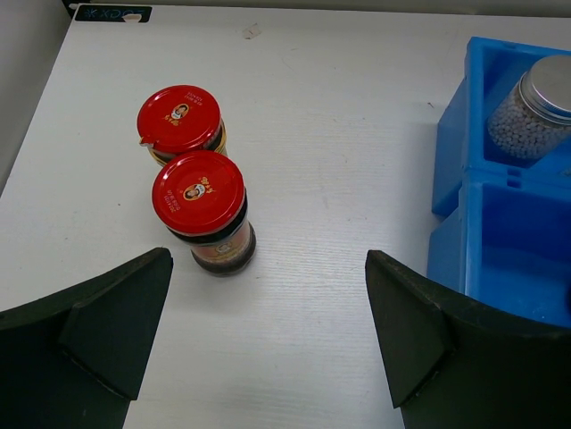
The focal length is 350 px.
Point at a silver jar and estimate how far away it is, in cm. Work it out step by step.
Pixel: (530, 122)
Opposite edges: (529, 71), (529, 159)
Size in the image = 159 - 71 = 88 px
True size ~ 7.4 cm
Depth = focal length * true size / size in the image = 350 * 7.4 / 88 = 29.4 cm
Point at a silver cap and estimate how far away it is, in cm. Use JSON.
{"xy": [546, 85], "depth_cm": 25.8}
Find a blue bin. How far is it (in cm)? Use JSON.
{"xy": [496, 63], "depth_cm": 34.1}
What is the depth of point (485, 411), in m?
0.065
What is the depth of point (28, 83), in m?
0.474
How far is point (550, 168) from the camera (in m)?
0.402
